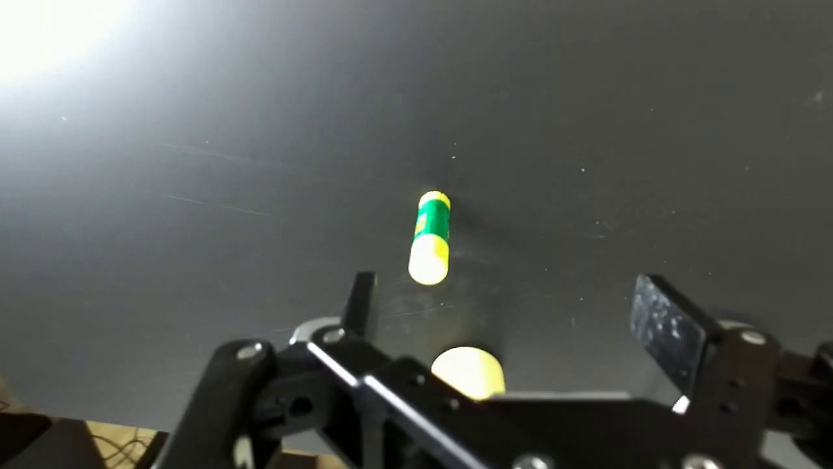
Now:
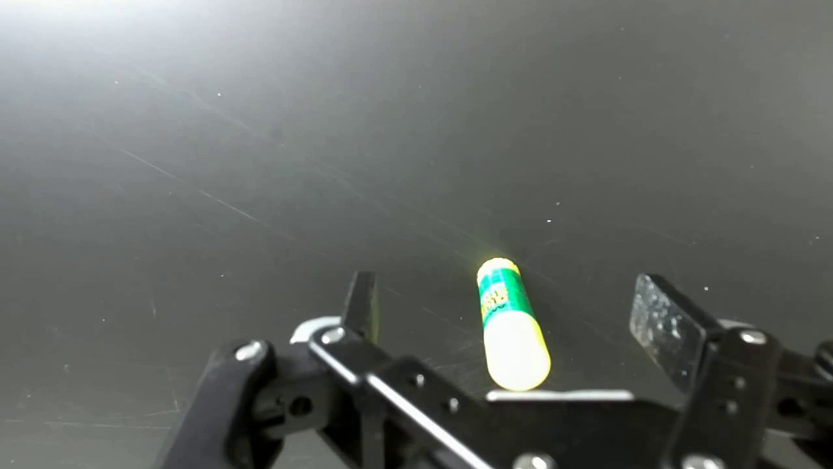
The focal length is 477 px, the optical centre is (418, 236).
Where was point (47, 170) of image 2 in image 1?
[121, 220]
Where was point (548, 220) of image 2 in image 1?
[450, 155]
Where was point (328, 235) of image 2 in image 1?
[309, 209]
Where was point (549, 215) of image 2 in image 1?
[450, 152]
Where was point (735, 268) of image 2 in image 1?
[596, 148]
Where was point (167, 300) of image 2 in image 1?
[227, 278]
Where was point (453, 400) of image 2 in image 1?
on the gripper
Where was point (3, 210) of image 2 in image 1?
[107, 252]
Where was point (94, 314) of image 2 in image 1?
[187, 299]
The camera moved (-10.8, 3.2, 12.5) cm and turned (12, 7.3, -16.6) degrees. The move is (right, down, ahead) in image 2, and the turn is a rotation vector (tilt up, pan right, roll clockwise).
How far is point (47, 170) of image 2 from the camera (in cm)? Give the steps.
In image 1: (121, 220)
Lens distortion: small
Without the rotation = (121, 220) rotated by (-12, -7.3, 16.6) degrees = (35, 221)
Parallax in y = 221 - 170 = 51 px
Pixels from centre = 221 - 236 = -15 px
Depth = (focal length * move down - pixels from centre * move ahead) / parallax = (477 * 3.2 - (-15) * 12.5) / 51 = (1526.4 - (-187.5)) / 51 = 1713.9 / 51 = 33.6 cm
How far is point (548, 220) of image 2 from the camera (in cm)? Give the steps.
In image 1: (450, 155)
Lens distortion: small
Without the rotation = (450, 155) rotated by (-12, -7.3, 16.6) degrees = (397, 258)
Parallax in x = 397 - 548 = -151 px
Pixels from centre = 397 - 418 = -21 px
Depth = (focal length * move right - pixels from centre * move ahead) / parallax = (477 * (-10.8) - (-21) * 12.5) / (-151) = (-5151.6 - (-262.5)) / (-151) = -4889.1 / (-151) = 32.4 cm
